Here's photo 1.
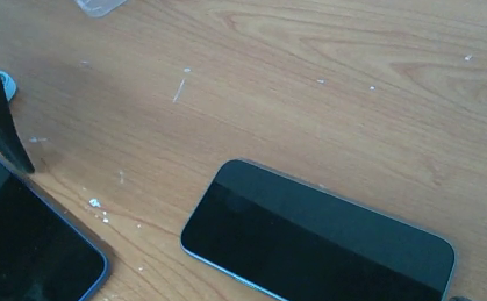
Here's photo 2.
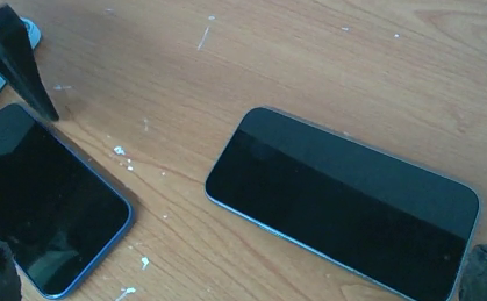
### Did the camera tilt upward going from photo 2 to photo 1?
Yes.

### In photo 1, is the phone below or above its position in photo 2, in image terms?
Below.

